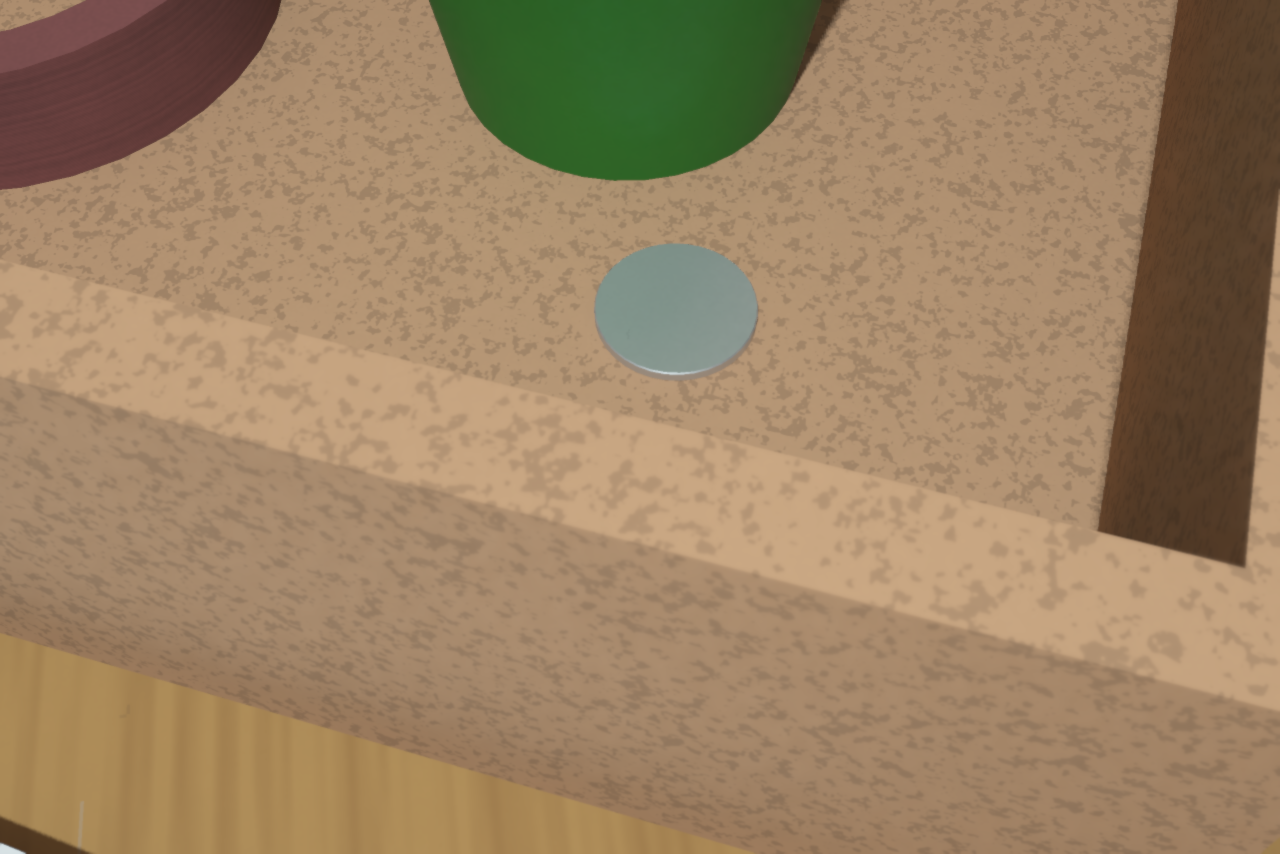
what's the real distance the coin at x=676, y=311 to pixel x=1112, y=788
10.9 cm

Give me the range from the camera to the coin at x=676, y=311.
22.9 cm

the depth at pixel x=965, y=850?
16.7 cm

